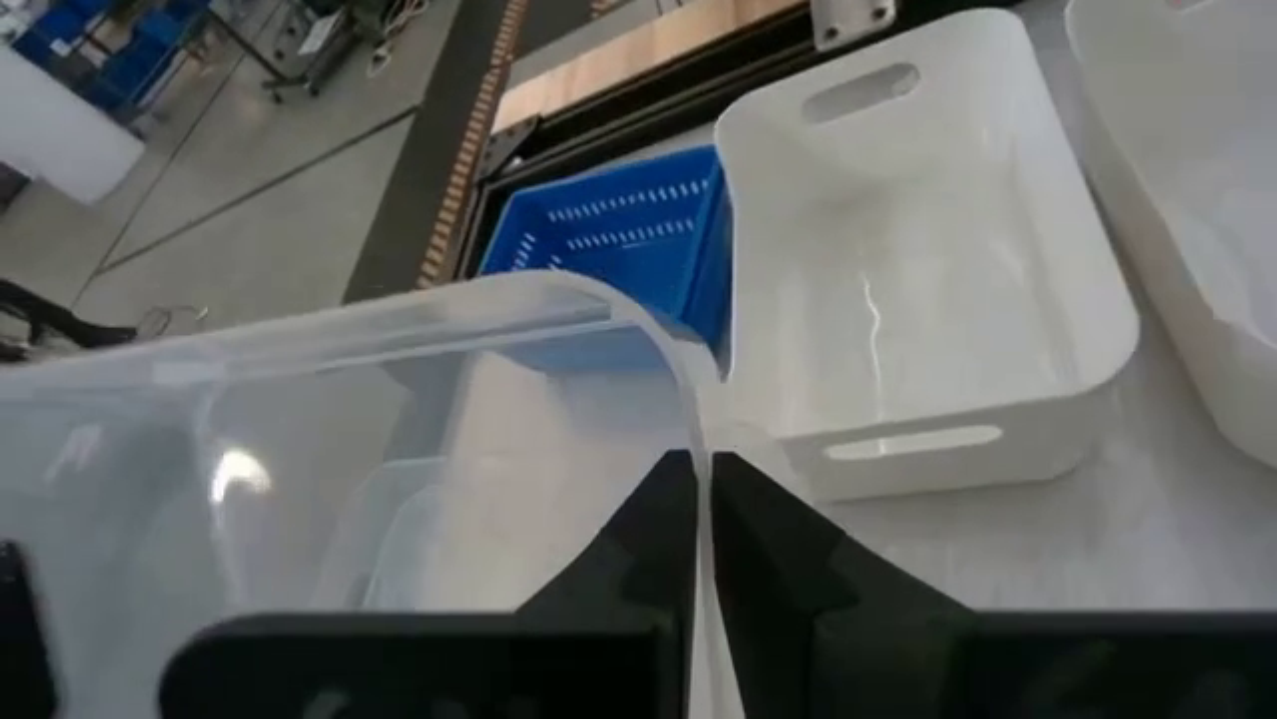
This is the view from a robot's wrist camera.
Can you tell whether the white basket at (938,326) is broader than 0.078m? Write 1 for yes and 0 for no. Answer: 1
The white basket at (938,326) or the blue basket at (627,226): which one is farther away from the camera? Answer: The blue basket
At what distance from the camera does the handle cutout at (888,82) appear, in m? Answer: 0.321m
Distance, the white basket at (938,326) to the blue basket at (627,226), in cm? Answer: 20.6cm
